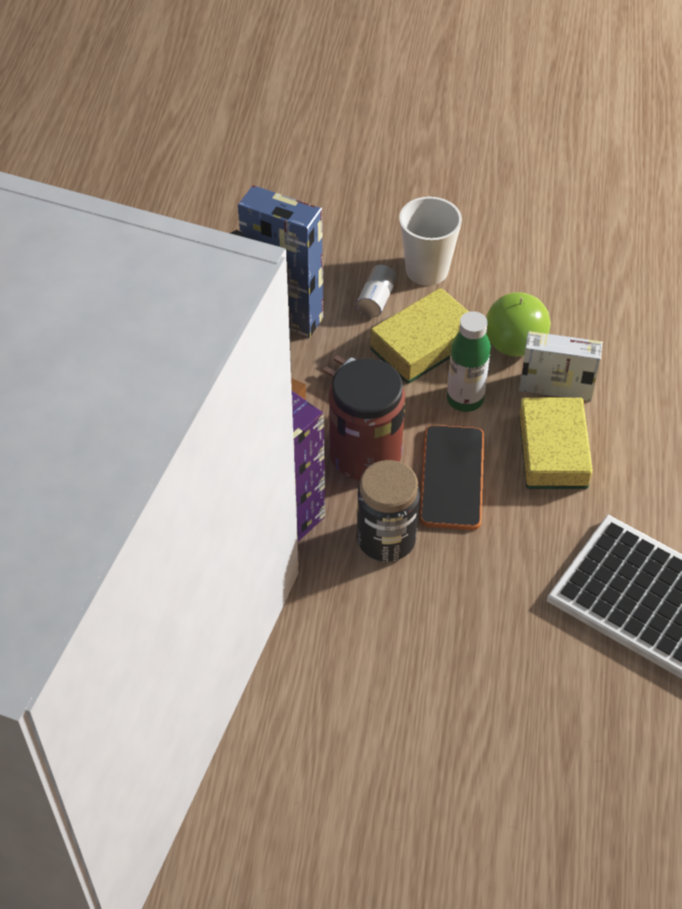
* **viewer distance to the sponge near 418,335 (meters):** 1.72
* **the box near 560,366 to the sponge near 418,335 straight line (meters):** 0.17
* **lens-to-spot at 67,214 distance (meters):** 1.21
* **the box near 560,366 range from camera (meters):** 1.67
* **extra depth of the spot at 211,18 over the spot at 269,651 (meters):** 0.66
